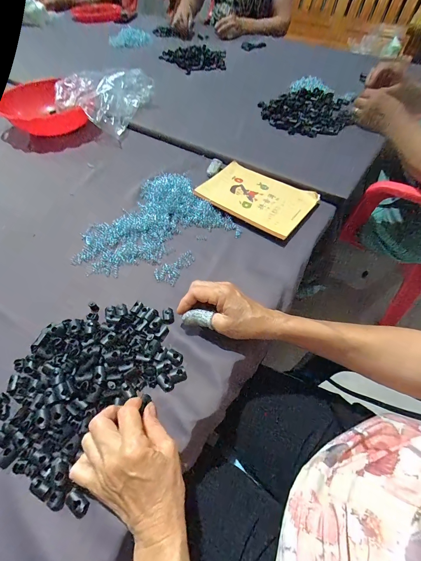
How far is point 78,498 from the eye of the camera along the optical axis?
0.267 m

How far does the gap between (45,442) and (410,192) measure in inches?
30.06

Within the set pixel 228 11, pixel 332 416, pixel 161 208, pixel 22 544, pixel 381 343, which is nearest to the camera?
pixel 22 544

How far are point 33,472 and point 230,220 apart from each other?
443mm

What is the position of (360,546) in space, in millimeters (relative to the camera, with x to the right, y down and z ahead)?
(121, 216, 218)

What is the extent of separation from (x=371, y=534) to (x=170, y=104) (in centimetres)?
134.1

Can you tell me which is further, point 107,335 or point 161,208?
point 161,208

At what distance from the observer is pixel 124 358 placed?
0.347 metres

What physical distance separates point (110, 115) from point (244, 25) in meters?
1.260

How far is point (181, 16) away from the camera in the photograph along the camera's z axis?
1226mm

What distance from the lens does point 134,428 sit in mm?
257

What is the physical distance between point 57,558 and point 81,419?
0.377 feet

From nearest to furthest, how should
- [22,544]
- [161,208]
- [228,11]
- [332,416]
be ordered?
[22,544] < [332,416] < [161,208] < [228,11]

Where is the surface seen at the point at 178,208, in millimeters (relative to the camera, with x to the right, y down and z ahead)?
(-60, -138, 513)

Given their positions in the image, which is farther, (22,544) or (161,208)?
(161,208)

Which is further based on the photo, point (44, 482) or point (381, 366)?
point (381, 366)

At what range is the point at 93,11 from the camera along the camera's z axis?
153.8cm

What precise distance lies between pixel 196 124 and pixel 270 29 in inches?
29.07

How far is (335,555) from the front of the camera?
232mm

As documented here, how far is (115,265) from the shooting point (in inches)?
17.56

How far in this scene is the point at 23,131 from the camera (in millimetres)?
694

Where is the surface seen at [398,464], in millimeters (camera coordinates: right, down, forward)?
(172, 169, 246)

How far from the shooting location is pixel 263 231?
18.87 inches
